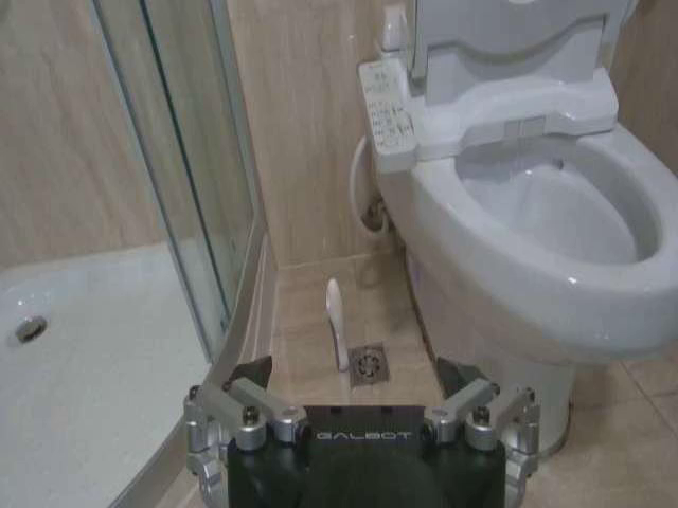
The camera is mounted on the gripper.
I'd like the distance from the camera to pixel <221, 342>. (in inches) 29.6 inches.
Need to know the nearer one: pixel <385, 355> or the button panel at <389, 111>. The button panel at <389, 111>.
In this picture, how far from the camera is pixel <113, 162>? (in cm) 99.4 centimeters.
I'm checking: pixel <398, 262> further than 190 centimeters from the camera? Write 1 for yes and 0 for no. 0
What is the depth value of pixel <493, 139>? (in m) 0.579 meters.
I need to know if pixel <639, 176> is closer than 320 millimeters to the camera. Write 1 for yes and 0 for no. 0
